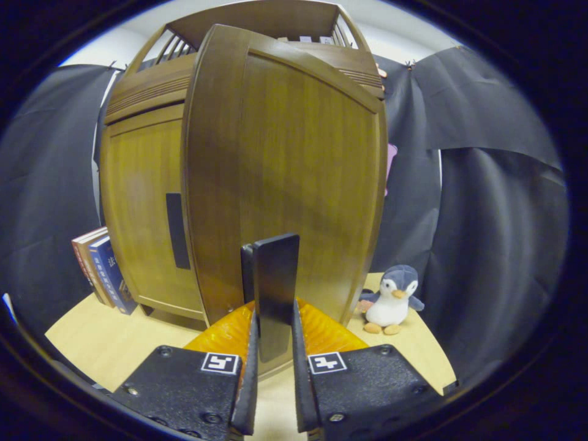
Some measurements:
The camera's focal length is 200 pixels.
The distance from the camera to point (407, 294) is 38.8 cm.
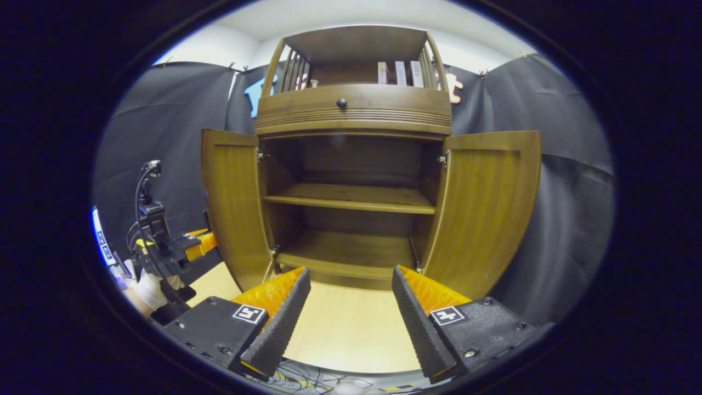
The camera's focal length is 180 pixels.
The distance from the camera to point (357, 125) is 39.1 cm.
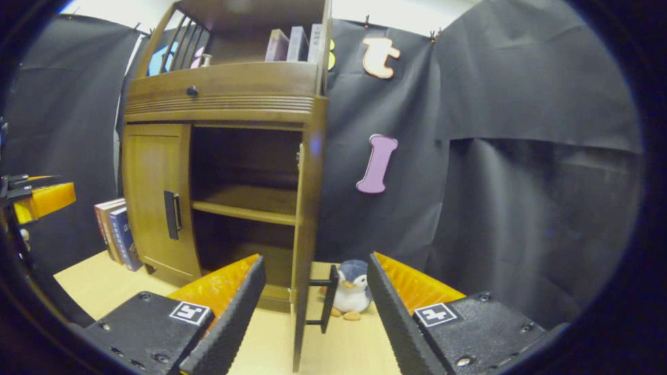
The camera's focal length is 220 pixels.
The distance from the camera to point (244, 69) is 36.7 cm.
